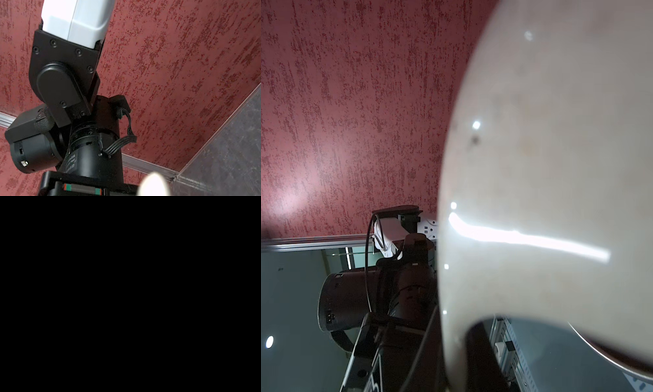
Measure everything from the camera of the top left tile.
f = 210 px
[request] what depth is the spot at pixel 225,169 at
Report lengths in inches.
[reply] I'd estimate 23 inches.
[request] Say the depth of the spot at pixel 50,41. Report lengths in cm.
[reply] The spot at pixel 50,41 sits about 18 centimeters away.
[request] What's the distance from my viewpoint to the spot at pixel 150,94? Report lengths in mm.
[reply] Maybe 699 millimeters.
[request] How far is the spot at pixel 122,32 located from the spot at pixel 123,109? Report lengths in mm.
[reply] About 376 millimeters.
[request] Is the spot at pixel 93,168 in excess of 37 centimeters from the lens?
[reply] no
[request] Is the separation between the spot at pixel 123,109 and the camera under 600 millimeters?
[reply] yes
